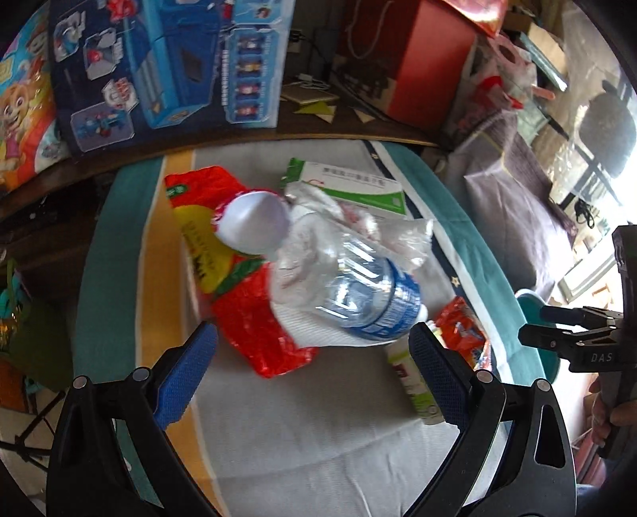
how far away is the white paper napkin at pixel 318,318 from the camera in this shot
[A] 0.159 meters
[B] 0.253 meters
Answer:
A
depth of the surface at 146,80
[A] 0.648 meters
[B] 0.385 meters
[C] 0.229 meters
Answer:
C
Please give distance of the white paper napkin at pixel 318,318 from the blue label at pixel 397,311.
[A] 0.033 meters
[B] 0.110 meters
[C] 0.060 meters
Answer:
C
